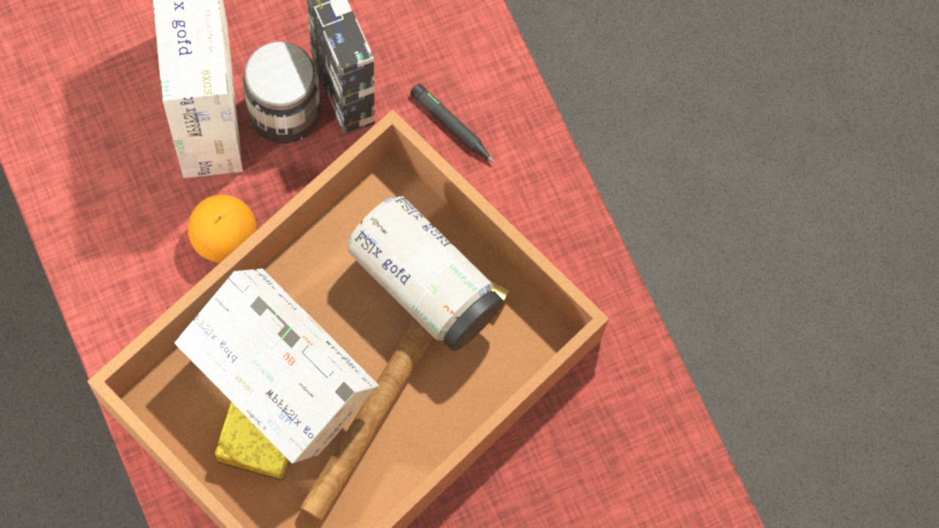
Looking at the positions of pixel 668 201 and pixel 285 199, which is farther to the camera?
pixel 668 201

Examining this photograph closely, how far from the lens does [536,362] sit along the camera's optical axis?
204.9 centimetres

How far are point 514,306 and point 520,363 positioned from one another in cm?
5.9

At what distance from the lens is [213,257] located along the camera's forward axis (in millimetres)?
2033

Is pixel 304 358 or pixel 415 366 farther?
pixel 415 366

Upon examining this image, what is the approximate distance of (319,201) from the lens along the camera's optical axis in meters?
2.05

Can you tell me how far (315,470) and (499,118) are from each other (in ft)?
1.35

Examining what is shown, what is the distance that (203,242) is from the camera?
202.3 cm

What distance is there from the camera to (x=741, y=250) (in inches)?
107.77

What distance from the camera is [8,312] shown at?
2.67 m

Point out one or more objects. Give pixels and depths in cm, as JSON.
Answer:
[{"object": "box", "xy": [198, 85], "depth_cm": 190.6}, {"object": "jar", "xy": [425, 272], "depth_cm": 197.0}]

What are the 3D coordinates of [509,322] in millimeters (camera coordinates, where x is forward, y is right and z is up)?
(2061, 40, -58)

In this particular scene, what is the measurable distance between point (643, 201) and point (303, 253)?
0.79 metres

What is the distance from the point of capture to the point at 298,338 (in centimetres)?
191.9

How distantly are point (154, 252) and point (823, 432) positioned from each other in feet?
3.28

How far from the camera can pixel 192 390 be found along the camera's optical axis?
202.7 cm

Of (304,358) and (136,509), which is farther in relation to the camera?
(136,509)

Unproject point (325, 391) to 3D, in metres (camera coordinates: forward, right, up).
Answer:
(1.913, -0.133, -0.118)
